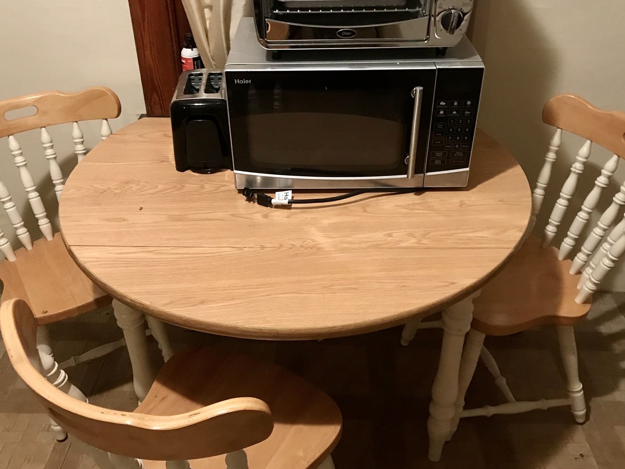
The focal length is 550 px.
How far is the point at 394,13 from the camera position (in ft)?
3.37

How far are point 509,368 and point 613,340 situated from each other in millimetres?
410

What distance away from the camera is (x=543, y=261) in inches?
57.7

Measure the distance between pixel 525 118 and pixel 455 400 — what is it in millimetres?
860

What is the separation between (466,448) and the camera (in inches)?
60.7

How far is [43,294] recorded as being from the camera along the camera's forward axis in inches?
53.9

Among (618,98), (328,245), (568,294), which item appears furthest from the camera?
(618,98)

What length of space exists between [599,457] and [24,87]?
1.98 m

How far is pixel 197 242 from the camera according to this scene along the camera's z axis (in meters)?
1.05

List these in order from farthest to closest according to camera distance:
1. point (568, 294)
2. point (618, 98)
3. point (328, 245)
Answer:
point (618, 98), point (568, 294), point (328, 245)

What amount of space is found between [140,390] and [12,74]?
1.02 meters

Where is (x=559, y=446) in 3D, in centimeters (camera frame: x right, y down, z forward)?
(70, 60, 155)

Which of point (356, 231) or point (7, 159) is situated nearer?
point (356, 231)

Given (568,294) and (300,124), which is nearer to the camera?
(300,124)

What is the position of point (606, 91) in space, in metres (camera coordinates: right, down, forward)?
(0.85, -0.41, 1.61)

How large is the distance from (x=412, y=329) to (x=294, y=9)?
1107mm

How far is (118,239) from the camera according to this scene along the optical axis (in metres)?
1.05

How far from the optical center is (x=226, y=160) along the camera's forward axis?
1.26m

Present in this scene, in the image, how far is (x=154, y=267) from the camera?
3.24 feet

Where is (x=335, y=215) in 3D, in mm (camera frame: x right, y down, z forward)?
(47, -39, 1123)

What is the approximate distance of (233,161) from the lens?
1.15 metres

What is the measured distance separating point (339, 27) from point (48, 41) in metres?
0.98

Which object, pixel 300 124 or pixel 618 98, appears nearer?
pixel 300 124
